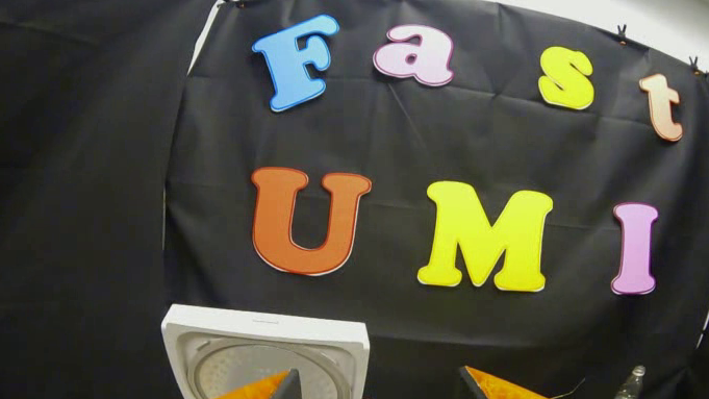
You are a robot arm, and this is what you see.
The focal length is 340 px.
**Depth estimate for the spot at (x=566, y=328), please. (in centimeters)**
68.0

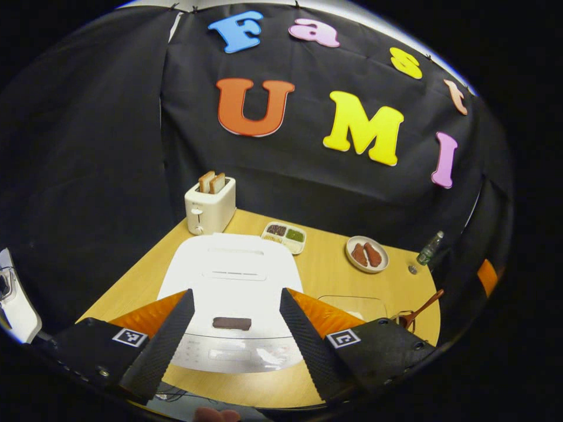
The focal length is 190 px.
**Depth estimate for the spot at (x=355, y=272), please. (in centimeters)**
54.6

